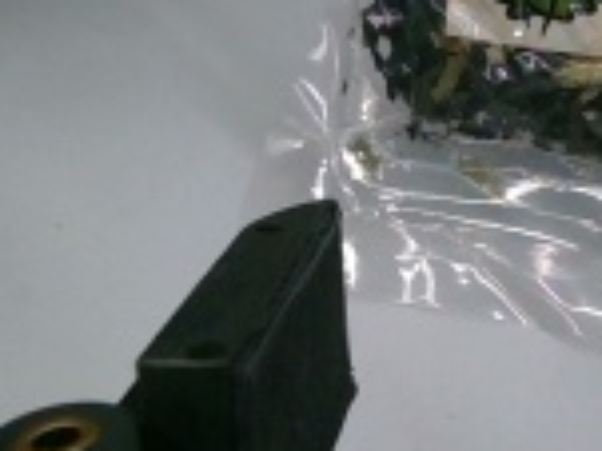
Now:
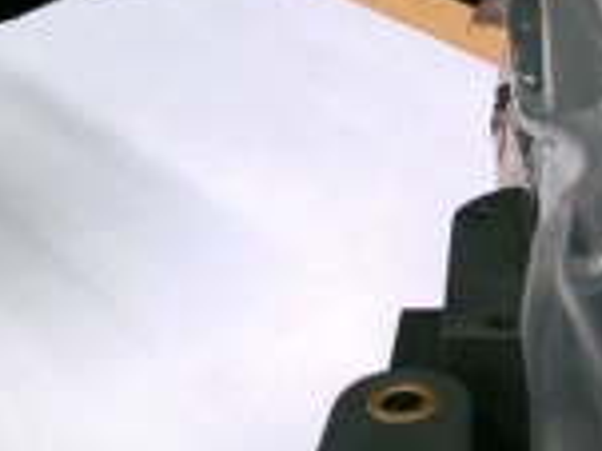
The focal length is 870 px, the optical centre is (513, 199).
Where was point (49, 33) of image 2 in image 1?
out of view
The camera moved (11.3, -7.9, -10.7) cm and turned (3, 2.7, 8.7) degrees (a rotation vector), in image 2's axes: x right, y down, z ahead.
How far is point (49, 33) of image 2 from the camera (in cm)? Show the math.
In image 1: out of view, so can't triangulate
Estimated depth ≈ 63.6 cm
